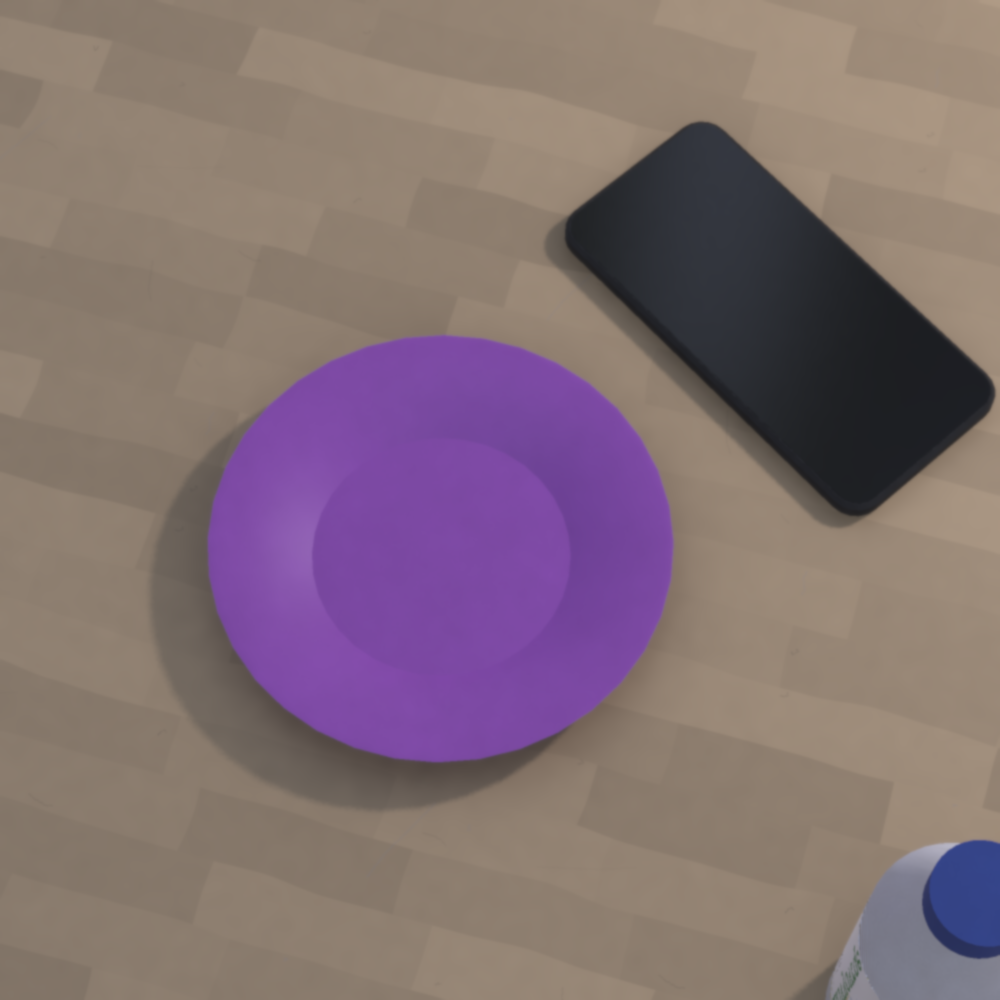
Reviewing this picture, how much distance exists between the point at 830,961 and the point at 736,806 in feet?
0.195

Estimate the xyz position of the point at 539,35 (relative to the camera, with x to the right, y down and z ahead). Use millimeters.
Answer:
(15, -177, 982)

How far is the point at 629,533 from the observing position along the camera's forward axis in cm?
88.1

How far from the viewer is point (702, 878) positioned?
84.4cm

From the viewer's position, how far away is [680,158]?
94.9 cm

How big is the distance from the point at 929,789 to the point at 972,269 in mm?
201

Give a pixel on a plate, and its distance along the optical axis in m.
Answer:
(440, 548), 0.888 m

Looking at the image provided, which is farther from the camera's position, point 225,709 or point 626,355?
point 626,355

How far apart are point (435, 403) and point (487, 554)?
0.192 feet

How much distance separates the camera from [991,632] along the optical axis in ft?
2.889

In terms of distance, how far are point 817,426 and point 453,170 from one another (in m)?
0.169

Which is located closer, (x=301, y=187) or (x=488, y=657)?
(x=488, y=657)

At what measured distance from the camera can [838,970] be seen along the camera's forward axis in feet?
2.617

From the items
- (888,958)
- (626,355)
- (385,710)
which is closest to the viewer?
(888,958)

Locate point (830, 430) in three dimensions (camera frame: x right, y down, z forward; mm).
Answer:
(116, -24, 903)

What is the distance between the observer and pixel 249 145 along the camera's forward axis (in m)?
0.960

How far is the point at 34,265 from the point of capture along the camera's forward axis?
0.938 metres

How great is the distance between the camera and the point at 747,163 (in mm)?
949
